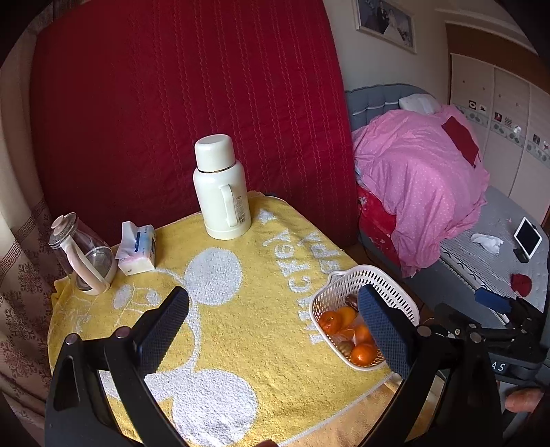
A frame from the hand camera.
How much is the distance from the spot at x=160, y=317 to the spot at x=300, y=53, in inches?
50 inches.
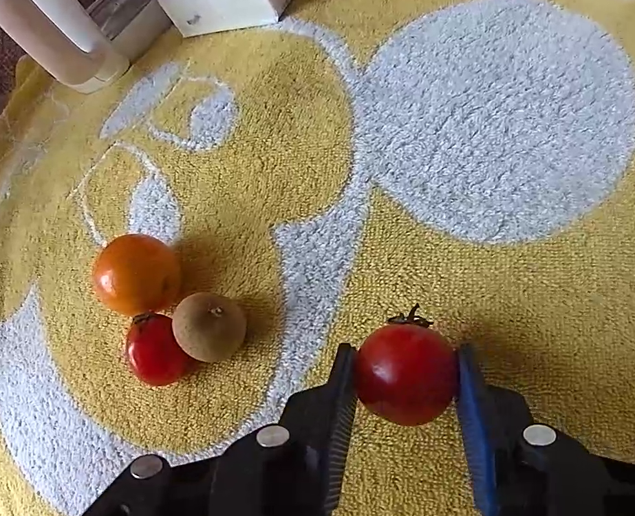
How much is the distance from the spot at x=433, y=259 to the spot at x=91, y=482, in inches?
8 inches.
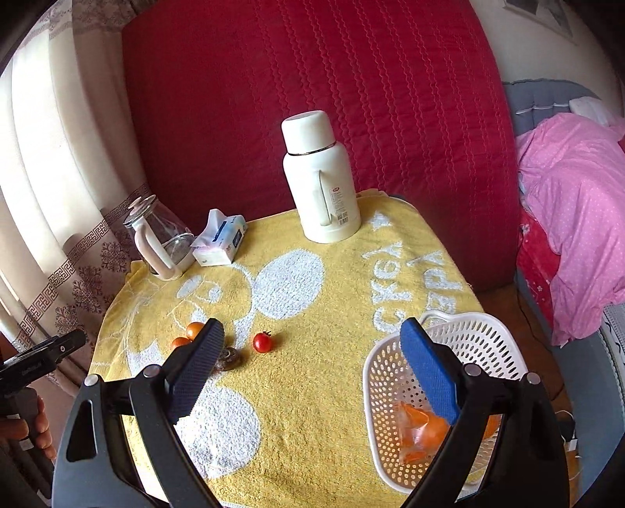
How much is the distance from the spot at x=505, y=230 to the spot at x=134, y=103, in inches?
76 inches.
